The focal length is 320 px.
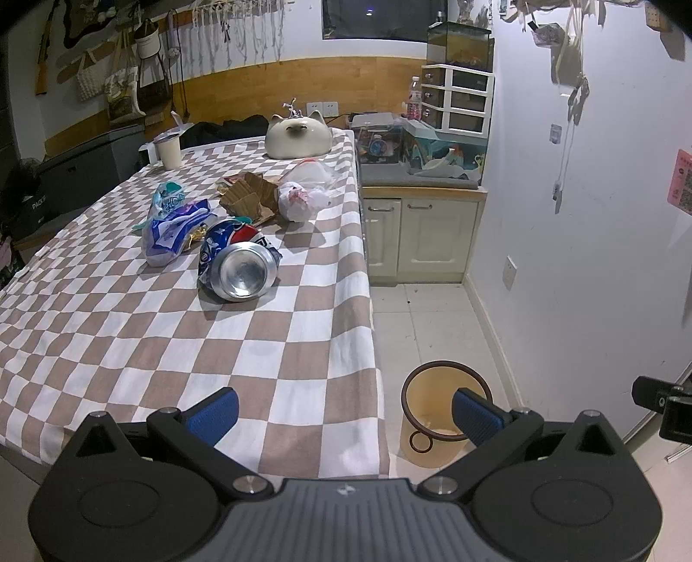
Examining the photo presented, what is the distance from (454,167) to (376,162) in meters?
0.376

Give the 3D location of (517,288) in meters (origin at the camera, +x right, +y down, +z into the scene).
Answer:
(0.617, -0.097, 1.041)

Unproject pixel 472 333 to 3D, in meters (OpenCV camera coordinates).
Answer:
(0.557, 0.079, 1.345)

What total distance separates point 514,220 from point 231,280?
107.2cm

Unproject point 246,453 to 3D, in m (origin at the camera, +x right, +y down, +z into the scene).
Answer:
(-0.068, 0.094, 0.200)

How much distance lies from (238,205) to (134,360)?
278 millimetres

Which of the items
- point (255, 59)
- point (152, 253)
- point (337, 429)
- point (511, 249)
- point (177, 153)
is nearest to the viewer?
point (337, 429)

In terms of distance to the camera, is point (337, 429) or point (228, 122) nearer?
point (337, 429)

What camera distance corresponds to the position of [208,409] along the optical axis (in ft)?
0.372

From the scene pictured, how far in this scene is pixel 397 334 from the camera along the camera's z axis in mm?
1350

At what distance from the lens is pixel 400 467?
92.3cm

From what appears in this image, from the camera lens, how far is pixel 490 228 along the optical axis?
1239mm

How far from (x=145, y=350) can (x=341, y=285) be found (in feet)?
0.692

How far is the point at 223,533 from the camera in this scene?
0.147 feet

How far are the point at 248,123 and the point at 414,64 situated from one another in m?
0.969

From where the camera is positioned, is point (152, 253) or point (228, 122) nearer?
point (152, 253)

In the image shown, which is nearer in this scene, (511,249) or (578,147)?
(578,147)

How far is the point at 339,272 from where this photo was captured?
352mm

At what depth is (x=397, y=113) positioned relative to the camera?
1523mm

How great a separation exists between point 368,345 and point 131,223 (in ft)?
1.817

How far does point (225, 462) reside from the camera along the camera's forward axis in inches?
2.71

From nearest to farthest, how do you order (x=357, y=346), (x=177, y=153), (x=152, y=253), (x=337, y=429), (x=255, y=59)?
(x=337, y=429) < (x=357, y=346) < (x=152, y=253) < (x=177, y=153) < (x=255, y=59)

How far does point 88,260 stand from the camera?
0.430m
